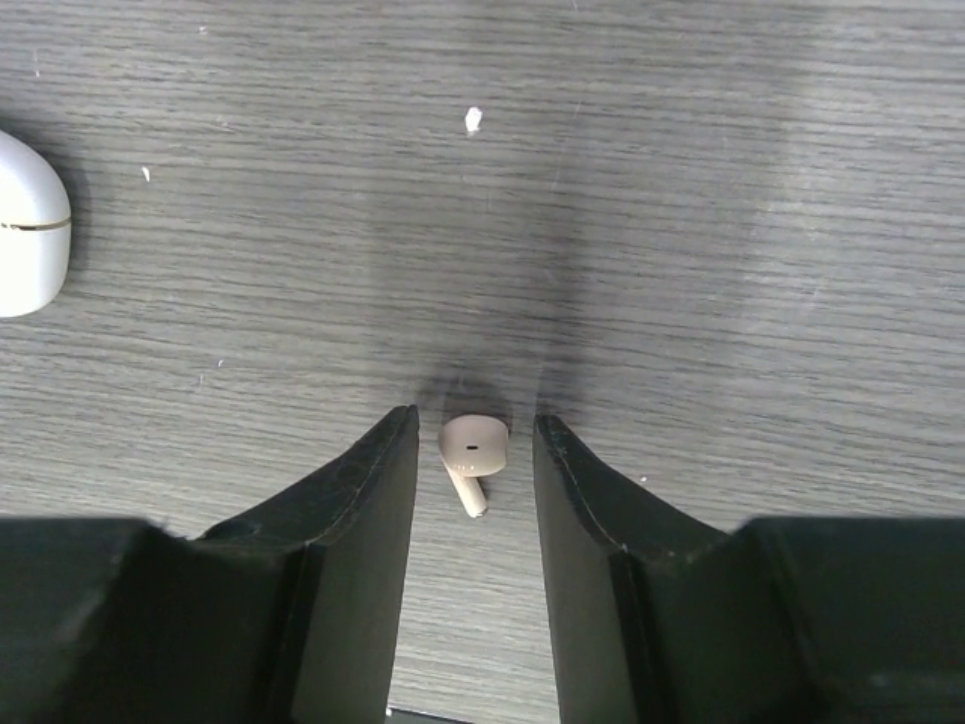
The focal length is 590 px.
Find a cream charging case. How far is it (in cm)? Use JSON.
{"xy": [35, 207], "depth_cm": 13.1}
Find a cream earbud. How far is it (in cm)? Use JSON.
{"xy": [474, 441], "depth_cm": 14.8}
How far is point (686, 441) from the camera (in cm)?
14.6
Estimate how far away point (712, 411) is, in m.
0.14
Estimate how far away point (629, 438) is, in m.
0.15
